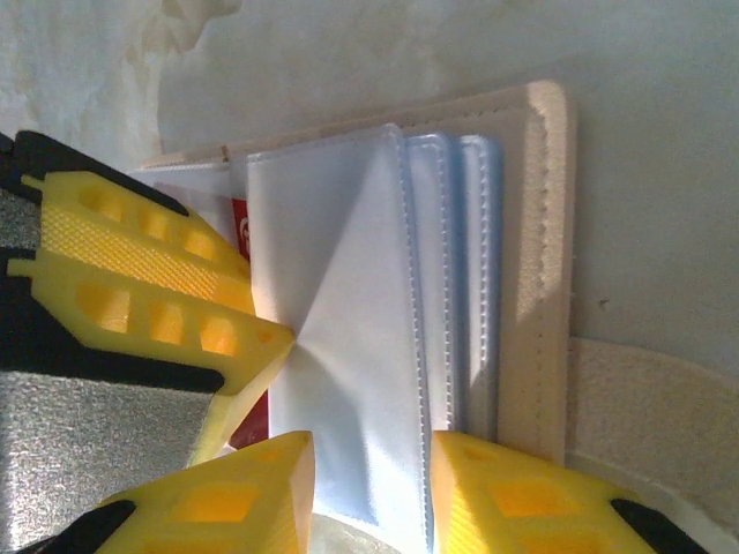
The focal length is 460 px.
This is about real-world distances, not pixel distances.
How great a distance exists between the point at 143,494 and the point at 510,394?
6.3cm

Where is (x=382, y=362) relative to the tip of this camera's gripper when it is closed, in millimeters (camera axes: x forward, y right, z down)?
(7, 2, -17)

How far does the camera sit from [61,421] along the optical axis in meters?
0.072

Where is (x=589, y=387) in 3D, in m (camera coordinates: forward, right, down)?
(0.078, 0.038, 0.018)

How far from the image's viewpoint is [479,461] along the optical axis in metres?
0.076

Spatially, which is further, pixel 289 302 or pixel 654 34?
pixel 289 302

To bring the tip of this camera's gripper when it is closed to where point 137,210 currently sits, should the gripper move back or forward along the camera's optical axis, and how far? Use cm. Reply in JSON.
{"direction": "forward", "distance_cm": 1.7}

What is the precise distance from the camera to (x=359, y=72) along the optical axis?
0.327 ft

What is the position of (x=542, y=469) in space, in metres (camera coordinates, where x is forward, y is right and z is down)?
(0.073, 0.028, 0.030)

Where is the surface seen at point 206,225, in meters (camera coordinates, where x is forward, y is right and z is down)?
(0.127, -0.046, -0.016)

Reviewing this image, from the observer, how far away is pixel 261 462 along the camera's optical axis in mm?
76

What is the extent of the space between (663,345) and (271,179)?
90 mm

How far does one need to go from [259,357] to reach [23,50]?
28.3 centimetres

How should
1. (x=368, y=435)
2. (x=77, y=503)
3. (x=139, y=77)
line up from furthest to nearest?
(x=139, y=77), (x=368, y=435), (x=77, y=503)

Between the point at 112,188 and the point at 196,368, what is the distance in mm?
53

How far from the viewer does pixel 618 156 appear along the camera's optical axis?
0.069 meters

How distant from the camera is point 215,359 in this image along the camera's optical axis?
0.092 m

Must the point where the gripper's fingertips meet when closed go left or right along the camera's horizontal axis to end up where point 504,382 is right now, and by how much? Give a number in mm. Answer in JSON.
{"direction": "right", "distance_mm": 25}

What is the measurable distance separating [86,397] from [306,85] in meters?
0.083

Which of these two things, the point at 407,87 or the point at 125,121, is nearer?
the point at 407,87

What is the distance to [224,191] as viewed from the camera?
0.131 metres

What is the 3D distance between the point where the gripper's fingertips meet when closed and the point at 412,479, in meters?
0.015

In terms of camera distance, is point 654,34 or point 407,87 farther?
point 407,87

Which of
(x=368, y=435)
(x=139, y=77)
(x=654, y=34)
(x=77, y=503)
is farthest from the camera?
(x=139, y=77)

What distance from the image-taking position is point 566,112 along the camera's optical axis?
0.071 m

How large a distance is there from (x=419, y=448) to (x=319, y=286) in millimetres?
43

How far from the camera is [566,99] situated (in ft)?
0.233
